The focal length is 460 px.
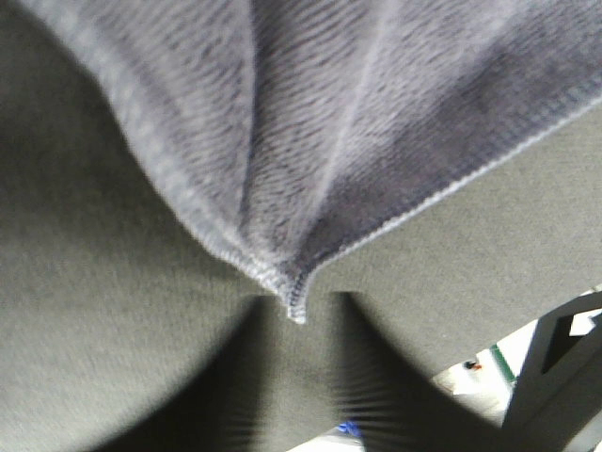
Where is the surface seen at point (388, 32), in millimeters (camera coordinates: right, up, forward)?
(16, 31, 83)

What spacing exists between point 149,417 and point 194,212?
1.63 inches

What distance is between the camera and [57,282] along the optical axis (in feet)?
0.405

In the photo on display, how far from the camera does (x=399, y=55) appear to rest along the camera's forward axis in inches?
3.46

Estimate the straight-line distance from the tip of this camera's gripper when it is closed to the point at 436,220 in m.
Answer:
0.051

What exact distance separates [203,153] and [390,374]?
5.2 cm

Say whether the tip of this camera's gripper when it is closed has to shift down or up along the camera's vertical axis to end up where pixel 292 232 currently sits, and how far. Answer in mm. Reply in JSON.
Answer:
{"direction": "up", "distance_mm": 25}

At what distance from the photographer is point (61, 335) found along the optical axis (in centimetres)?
14.1

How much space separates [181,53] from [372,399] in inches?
2.49

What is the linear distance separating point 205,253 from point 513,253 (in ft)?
0.338

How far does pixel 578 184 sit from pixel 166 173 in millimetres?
118

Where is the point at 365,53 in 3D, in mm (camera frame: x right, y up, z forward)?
(12, 27, 83)

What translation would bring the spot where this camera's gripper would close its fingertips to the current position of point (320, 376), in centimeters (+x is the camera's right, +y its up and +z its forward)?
(0.9, -4.1, 7.7)

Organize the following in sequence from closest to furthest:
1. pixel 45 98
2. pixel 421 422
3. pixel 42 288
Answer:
pixel 421 422, pixel 45 98, pixel 42 288

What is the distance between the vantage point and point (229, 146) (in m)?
0.089

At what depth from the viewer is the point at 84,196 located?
105 millimetres

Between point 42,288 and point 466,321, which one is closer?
point 42,288

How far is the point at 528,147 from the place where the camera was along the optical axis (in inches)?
4.81

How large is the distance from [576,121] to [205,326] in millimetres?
123

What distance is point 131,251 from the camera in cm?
12.1

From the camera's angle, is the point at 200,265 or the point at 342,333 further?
the point at 200,265

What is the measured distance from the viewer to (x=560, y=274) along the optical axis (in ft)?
0.574

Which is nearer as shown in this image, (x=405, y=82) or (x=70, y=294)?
(x=405, y=82)

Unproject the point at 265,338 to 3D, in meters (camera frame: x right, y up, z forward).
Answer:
(-0.007, -0.027, 0.095)

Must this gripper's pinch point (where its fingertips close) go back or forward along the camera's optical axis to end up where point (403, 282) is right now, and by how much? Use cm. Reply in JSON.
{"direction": "forward", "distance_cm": 3.7}

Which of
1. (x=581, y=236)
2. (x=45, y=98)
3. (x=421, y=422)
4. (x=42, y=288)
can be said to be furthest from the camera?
(x=581, y=236)

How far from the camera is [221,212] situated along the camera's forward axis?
9.8cm
